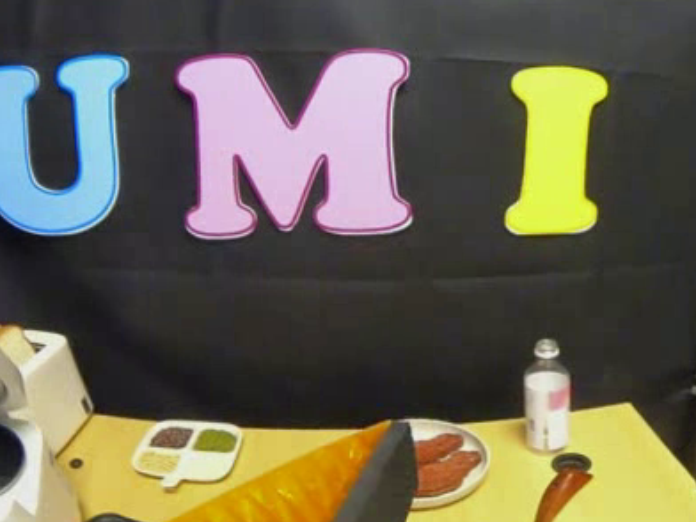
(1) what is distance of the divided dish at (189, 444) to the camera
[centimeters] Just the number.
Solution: 81.3
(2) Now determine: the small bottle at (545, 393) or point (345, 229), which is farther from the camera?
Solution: point (345, 229)
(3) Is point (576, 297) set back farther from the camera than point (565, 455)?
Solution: yes
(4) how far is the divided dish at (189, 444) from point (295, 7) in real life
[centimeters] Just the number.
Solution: 75.4
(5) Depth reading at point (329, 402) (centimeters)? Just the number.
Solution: 95.8
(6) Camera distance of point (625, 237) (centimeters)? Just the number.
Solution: 87.8
